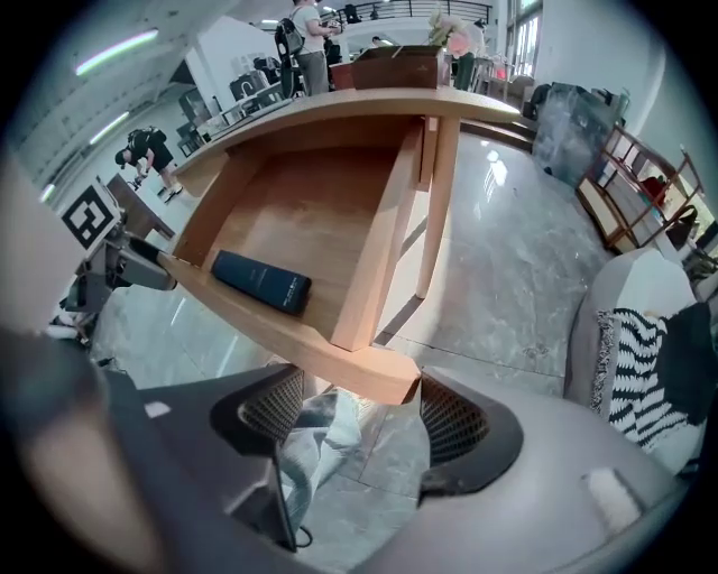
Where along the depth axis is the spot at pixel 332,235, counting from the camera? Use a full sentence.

The spot at pixel 332,235 sits 7.6 inches from the camera.

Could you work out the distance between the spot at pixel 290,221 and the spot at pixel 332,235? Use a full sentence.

A string stretched from the spot at pixel 290,221 to the spot at pixel 332,235 would measure 3.0 inches.

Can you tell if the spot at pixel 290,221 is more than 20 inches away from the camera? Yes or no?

No.

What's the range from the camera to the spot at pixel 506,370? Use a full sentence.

Measured from the camera, the spot at pixel 506,370 is 13.6 inches away.

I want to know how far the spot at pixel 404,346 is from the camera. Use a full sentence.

The image puts the spot at pixel 404,346 at a depth of 16.6 inches.

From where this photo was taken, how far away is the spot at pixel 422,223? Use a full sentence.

The z-distance from the camera to the spot at pixel 422,223 is 24.6 inches.

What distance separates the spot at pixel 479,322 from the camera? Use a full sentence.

The spot at pixel 479,322 appears at a camera distance of 16.5 inches.

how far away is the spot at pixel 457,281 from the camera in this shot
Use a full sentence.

In camera coordinates, the spot at pixel 457,281 has a depth of 19.2 inches.

